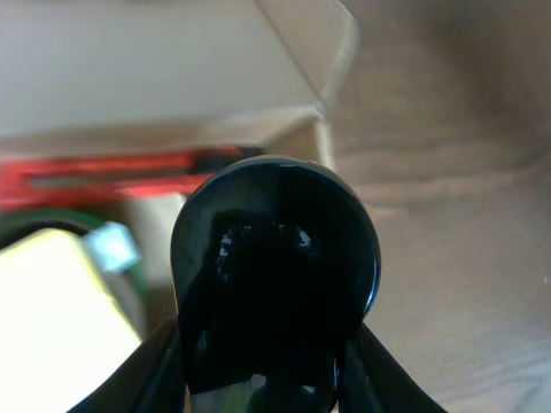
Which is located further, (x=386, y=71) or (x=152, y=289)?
(x=386, y=71)

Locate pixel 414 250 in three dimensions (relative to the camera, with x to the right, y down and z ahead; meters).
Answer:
(0.109, 0.035, 0.298)

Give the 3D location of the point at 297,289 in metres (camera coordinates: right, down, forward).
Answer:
(0.004, 0.017, 0.077)

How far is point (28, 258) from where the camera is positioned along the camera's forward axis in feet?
0.412

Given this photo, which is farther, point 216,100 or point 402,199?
point 402,199

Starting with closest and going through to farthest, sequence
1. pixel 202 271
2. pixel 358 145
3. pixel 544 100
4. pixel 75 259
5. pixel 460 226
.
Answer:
pixel 202 271, pixel 75 259, pixel 358 145, pixel 460 226, pixel 544 100

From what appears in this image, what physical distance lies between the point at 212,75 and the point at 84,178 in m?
0.078

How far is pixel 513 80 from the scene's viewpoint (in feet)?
1.070

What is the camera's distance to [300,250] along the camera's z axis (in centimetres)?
7.6

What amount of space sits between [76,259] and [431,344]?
277 mm

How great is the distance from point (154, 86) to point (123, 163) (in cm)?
4.2

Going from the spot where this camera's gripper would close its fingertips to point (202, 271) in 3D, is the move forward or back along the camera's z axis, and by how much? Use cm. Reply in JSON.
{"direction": "back", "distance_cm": 1.8}

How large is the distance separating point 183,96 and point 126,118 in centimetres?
2.6

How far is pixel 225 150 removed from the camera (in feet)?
0.637

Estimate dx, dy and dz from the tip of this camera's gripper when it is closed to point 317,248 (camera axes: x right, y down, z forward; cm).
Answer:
(1.5, -2.5, -1.9)

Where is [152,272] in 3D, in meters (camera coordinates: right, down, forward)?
(-0.080, 0.042, 0.235)

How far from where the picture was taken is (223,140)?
184 millimetres

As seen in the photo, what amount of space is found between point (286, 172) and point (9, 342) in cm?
11.8

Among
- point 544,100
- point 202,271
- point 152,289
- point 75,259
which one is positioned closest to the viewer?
point 202,271

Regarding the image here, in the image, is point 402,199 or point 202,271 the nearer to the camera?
point 202,271

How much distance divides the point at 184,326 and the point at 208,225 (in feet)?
0.074

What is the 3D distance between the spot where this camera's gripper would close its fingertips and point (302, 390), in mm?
19

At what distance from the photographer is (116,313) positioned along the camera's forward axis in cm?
13.4

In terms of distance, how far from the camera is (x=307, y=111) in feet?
0.523

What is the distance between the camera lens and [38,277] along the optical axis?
126mm

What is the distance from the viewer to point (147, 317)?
23.3cm

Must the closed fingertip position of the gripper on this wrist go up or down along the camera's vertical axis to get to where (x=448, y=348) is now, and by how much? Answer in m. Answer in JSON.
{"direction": "down", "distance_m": 0.081}
